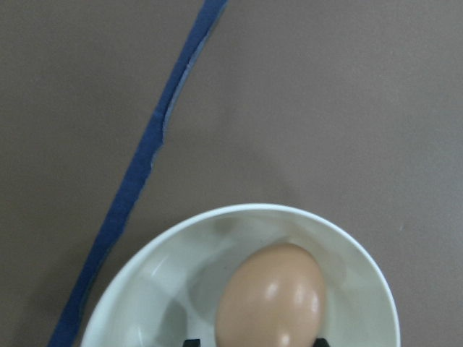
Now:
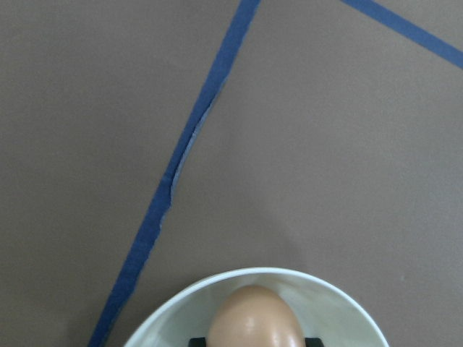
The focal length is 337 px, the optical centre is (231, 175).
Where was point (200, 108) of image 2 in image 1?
[195, 37]
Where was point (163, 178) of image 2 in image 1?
[155, 113]
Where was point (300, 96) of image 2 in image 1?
[306, 30]
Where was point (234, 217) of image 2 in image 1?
[230, 158]
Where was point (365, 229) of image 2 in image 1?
[367, 176]
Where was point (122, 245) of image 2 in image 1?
[110, 184]
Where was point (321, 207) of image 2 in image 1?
[322, 151]
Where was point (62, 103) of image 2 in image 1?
[41, 23]
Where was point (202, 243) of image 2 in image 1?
[196, 185]
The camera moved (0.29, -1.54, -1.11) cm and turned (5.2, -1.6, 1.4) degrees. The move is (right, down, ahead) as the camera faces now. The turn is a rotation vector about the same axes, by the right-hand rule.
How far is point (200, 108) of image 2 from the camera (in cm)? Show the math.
Same point in image 1: (195, 37)
Lens distortion: small
Corrected for the turn = (195, 37) rotated by (-5.2, 1.6, -1.4) degrees = (203, 73)
Disparity in y = 73 − 108 = -35 px
Pixels from centre = 73 − 175 = -102 px
Depth = (focal length × move down − pixels from centre × move ahead) ÷ disparity = (337 × (-1.54) − (-102) × (-1.11)) ÷ (-35) = (-518.98 − 113.22) ÷ (-35) = -632.2 ÷ (-35) = 18.1 cm
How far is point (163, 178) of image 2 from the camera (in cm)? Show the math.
Same point in image 1: (155, 113)
Lens distortion: small
Corrected for the turn = (155, 113) rotated by (-5.2, 1.6, -1.4) degrees = (165, 146)
Disparity in y = 146 − 178 = -32 px
Pixels from centre = 146 − 175 = -29 px
Depth = (focal length × move down − pixels from centre × move ahead) ÷ disparity = (337 × (-1.54) − (-29) × (-1.11)) ÷ (-32) = (-518.98 − 32.19) ÷ (-32) = -551.17 ÷ (-32) = 17.2 cm
